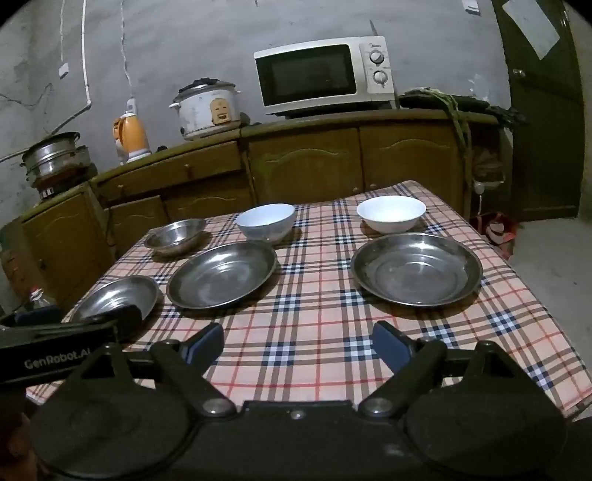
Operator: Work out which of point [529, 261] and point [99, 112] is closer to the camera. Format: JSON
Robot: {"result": "point [529, 261]"}
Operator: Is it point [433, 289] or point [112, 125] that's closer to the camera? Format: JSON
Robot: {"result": "point [433, 289]"}
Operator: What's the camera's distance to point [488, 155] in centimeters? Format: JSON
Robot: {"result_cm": 85.3}
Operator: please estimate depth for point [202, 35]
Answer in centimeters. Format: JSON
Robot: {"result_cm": 99.1}
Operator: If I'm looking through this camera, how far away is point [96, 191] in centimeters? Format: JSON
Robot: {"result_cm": 96.8}
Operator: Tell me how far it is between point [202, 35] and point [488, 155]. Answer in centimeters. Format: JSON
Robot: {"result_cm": 144.1}
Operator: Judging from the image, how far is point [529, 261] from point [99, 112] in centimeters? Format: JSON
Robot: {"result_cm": 254.8}
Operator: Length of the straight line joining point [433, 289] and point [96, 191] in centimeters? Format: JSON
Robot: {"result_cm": 129.6}
